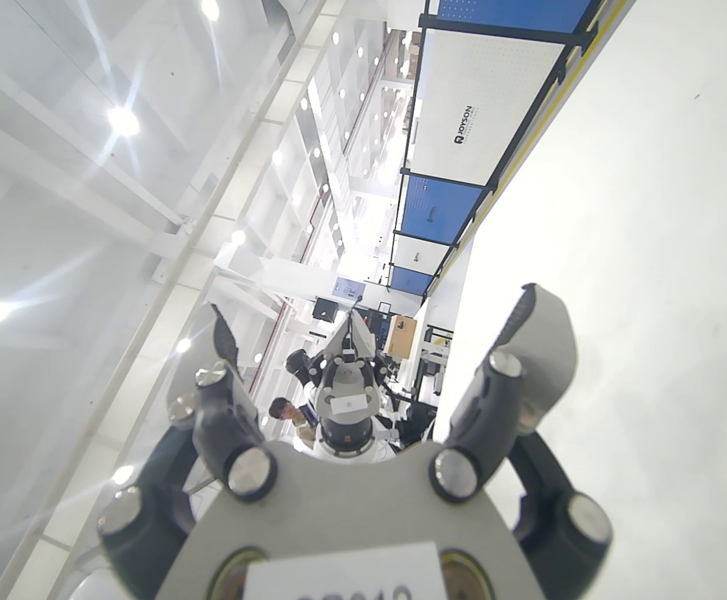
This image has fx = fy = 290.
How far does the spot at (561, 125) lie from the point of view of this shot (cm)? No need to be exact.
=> 39
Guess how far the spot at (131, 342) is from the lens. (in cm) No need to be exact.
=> 530
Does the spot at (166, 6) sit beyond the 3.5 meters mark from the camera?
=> Yes.
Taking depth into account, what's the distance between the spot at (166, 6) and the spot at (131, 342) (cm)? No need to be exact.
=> 638
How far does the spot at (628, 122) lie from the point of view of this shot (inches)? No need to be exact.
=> 10
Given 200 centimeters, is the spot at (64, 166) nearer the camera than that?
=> No.
